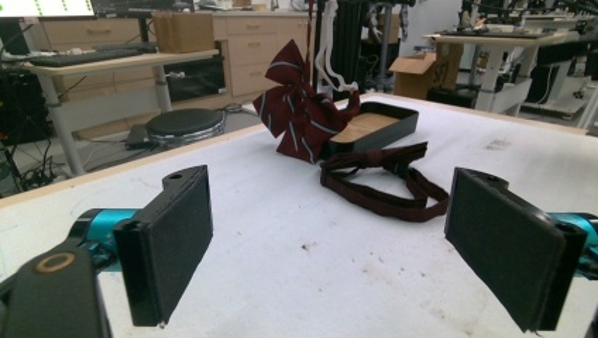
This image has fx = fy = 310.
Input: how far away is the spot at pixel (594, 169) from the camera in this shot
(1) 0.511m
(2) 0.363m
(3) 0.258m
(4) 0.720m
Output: 2
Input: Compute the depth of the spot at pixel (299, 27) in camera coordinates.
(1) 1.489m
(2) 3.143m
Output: 2
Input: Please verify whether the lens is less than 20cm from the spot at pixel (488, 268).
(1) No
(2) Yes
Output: 2
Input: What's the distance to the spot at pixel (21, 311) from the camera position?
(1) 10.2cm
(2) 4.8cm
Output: 2
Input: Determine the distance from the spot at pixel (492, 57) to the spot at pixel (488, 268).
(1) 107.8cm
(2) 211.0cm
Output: 2
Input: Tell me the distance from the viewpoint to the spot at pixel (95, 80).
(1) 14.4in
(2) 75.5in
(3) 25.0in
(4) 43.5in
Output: 2
